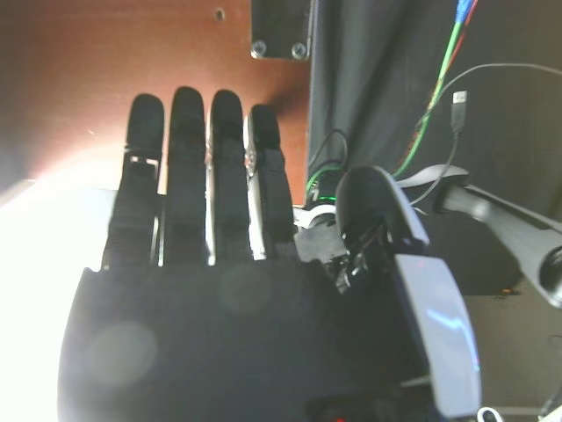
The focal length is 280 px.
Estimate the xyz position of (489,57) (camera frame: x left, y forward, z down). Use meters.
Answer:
(-0.503, 0.645, -0.411)

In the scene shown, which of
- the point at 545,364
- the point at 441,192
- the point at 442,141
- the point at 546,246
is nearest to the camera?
the point at 546,246

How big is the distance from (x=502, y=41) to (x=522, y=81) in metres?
0.131

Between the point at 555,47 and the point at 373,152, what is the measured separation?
0.500 m

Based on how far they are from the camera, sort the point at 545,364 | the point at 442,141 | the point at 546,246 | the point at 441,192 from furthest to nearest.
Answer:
the point at 545,364
the point at 442,141
the point at 441,192
the point at 546,246

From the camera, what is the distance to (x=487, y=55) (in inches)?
25.33

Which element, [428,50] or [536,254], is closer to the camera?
[536,254]

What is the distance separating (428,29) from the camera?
60.5cm

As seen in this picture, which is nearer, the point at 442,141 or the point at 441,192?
the point at 441,192

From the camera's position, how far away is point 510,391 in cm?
162.5

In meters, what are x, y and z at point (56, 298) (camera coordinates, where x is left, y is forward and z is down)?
(0.390, 0.465, 0.124)

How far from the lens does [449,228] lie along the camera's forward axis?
92.8 cm

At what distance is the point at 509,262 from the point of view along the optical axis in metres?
1.029

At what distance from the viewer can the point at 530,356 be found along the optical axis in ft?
5.050

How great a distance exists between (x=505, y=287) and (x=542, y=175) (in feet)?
1.616

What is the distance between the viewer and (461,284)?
108.2cm

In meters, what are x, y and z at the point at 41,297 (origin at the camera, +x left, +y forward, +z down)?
(0.394, 0.438, 0.116)

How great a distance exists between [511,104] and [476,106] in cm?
10.1

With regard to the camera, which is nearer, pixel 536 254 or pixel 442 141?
pixel 536 254

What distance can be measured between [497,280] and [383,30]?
1.025m

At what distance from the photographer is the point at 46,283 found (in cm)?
44.4

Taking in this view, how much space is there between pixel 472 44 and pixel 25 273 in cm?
100.4

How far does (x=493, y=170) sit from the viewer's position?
83.5cm
